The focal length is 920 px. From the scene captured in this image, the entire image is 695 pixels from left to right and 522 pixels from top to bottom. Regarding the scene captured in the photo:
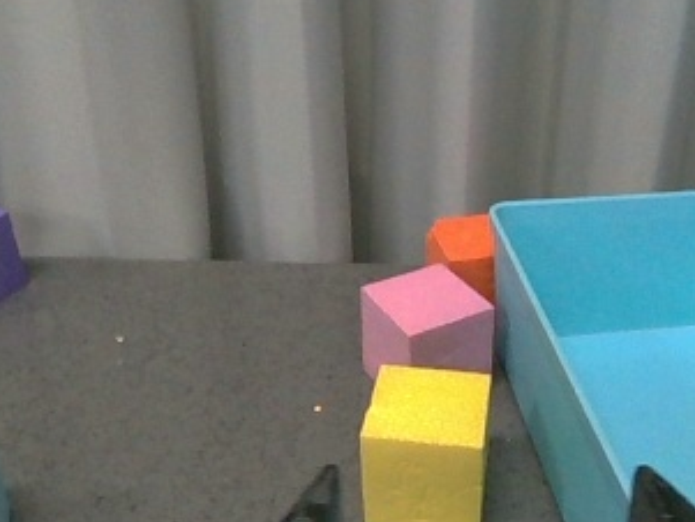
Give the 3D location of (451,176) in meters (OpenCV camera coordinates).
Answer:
(0.078, -0.063, 0.690)

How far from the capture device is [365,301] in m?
0.550

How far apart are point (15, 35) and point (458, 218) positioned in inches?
13.12

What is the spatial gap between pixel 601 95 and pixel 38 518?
0.472 m

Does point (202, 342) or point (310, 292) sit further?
point (310, 292)

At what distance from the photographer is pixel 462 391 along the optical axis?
0.461 metres

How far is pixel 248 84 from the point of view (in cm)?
66.4

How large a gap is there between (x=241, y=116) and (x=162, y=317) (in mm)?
158

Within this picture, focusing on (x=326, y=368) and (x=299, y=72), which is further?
(x=299, y=72)

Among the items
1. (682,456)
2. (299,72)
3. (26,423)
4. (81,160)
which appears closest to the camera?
(682,456)

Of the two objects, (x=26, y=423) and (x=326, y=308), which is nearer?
(x=26, y=423)

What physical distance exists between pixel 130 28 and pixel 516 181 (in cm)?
30.8

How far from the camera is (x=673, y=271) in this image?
59.4 centimetres

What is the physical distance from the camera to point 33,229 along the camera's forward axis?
2.411ft

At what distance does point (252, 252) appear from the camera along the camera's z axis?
740 mm

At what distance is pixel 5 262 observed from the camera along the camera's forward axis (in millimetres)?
669

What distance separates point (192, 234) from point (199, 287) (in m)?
0.059

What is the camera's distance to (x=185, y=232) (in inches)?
28.30

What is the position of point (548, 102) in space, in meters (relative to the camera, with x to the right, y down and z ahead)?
(0.155, -0.122, 0.705)

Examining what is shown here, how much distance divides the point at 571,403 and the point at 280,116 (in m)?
0.341

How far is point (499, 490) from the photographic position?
486 millimetres

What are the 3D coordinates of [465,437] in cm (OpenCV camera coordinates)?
(5.6, 8.4, 43.3)

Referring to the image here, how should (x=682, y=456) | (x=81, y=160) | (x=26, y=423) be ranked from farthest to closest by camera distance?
(x=81, y=160) > (x=26, y=423) > (x=682, y=456)
